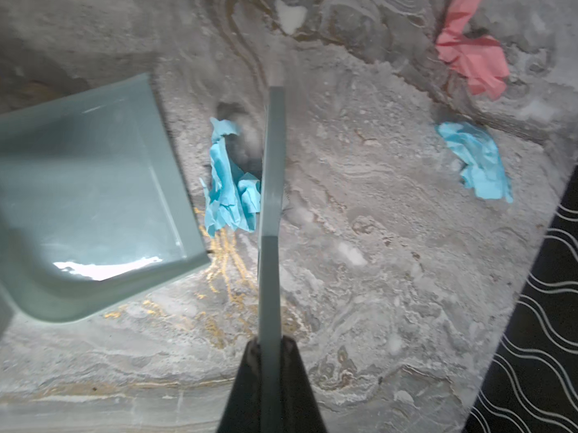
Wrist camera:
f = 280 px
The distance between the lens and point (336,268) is 25 centimetres.
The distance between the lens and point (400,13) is 20 centimetres.
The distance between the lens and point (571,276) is 32 centimetres.
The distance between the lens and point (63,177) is 17 centimetres.
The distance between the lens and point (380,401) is 31 centimetres.
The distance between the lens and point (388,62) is 20 centimetres.
